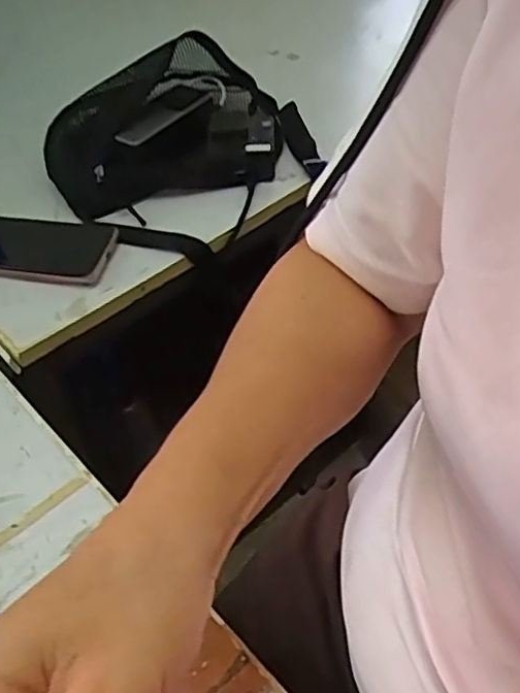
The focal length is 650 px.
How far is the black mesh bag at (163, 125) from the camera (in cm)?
67.5
